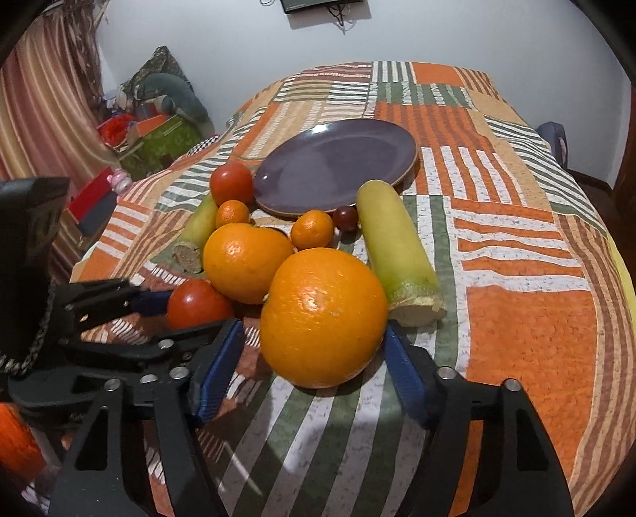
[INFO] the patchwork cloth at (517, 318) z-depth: 0.104m
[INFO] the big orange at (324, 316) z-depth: 0.091m
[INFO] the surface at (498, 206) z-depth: 0.167m
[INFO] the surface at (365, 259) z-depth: 0.166m
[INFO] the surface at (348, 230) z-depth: 0.175m
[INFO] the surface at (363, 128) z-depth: 0.285m
